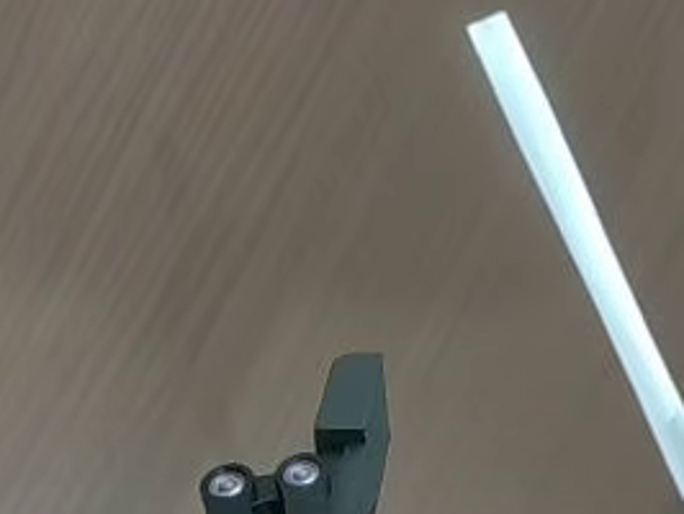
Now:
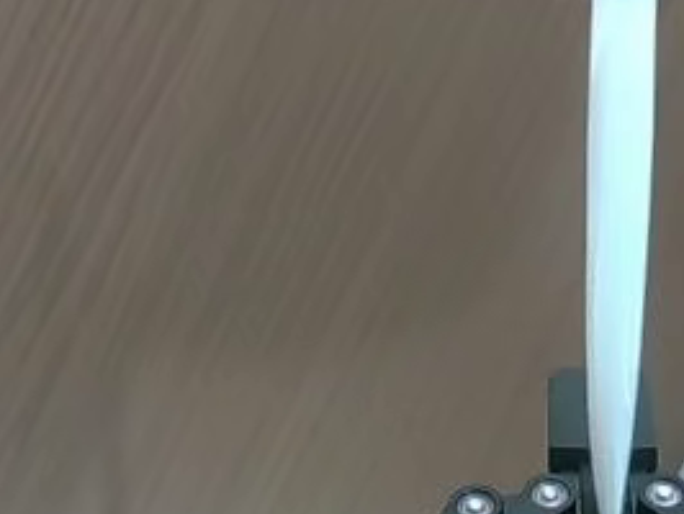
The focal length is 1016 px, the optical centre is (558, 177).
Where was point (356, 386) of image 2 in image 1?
[463, 347]
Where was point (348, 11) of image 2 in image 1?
[481, 8]
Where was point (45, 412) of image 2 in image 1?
[211, 341]
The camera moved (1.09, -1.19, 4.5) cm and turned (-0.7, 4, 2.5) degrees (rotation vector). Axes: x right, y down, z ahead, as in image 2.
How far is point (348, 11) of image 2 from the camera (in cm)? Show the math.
Same point in image 1: (481, 8)
Lens distortion: small
Corrected for the turn = (481, 8) rotated by (0.7, -4, -2.5) degrees = (401, -1)
Disparity in x = 401 − 348 = 53 px
Pixels from centre = 401 − 558 = -157 px
Depth = (focal length × move right − pixels from centre × move ahead) / disparity = (1016 × 1.09 − (-157) × 4.5) / 53 = (1107.44 − (-706.5)) / 53 = 1813.94 / 53 = 34.2 cm
